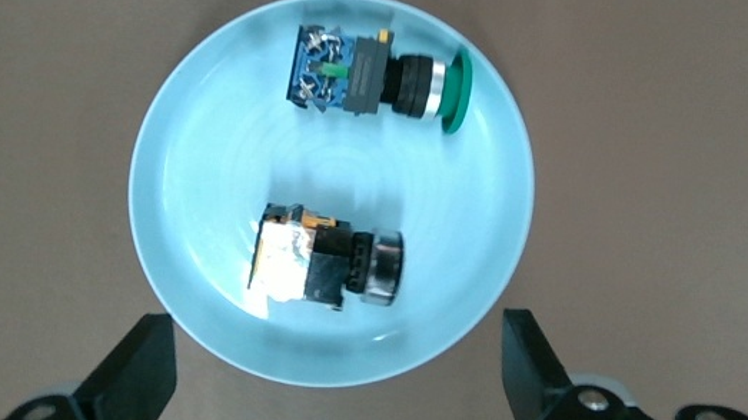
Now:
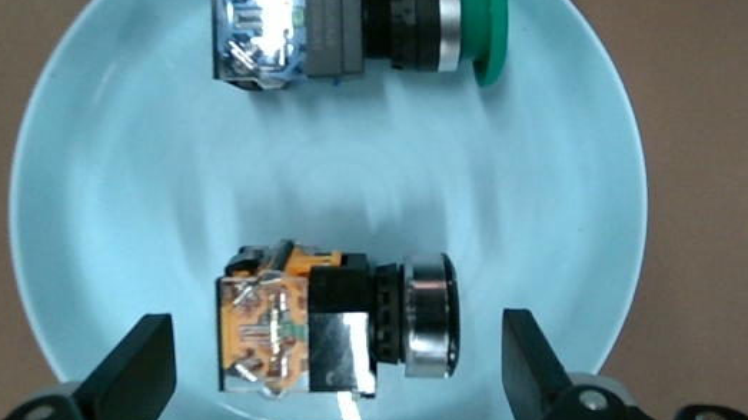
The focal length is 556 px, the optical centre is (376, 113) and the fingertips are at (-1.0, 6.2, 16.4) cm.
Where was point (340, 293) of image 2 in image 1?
[333, 243]
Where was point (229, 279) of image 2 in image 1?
[267, 222]
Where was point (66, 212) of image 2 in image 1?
[161, 159]
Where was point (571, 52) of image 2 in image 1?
[503, 121]
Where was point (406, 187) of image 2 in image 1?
[382, 185]
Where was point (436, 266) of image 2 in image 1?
[394, 238]
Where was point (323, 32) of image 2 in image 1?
[359, 85]
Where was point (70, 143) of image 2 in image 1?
[173, 115]
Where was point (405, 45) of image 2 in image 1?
[405, 101]
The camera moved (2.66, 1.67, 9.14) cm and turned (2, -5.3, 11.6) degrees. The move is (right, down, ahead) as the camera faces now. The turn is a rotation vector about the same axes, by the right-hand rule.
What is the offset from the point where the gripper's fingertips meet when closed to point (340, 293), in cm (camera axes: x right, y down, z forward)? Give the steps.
Same point in image 1: (333, 243)
Lens distortion: small
Without the rotation = (333, 243) rotated by (-2, 5.3, -11.6) degrees = (413, 264)
Shift in x = 413 - 340 = 73 px
Pixels from centre = 413 - 376 = 37 px
Depth = (focal length × move right - pixels from centre × move ahead) / shift = (556 × 2.66 - 37 × 9.14) / 73 = (1478.96 - 338.18) / 73 = 1140.78 / 73 = 15.6 cm
Right of the camera = (x - centre x) × depth / focal length = (340 - 376) × 15.6 / 556 = -1.0 cm
Down from the camera = (y - centre y) × depth / focal length = (293 - 113) × 15.6 / 556 = 5.1 cm
From the fingertips = (right, down, depth) - fingertips = (-1.0, 5.1, 15.6) - (-1.0, 6.2, 16.4) = (0.0, -1.1, -0.8) cm
Would closing now pinch that exact spot? maybe
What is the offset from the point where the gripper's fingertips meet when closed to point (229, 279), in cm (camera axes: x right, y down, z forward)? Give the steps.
Same point in image 1: (267, 222)
Lens distortion: small
Without the rotation = (267, 222) rotated by (-2, 5.3, -11.6) degrees = (344, 255)
Shift in x = 344 - 229 = 115 px
Pixels from centre = 344 - 376 = -32 px
Depth = (focal length × move right - pixels from centre × move ahead) / shift = (556 × 2.66 - (-32) × 9.14) / 115 = (1478.96 - (-292.48)) / 115 = 1771.44 / 115 = 15.4 cm
Right of the camera = (x - centre x) × depth / focal length = (229 - 376) × 15.4 / 556 = -4.1 cm
Down from the camera = (y - centre y) × depth / focal length = (279 - 113) × 15.4 / 556 = 4.6 cm
From the fingertips = (right, down, depth) - fingertips = (-4.1, 4.6, 15.4) - (-1.0, 6.2, 16.4) = (-3.1, -1.6, -1.0) cm
Would closing now pinch that exact spot? maybe
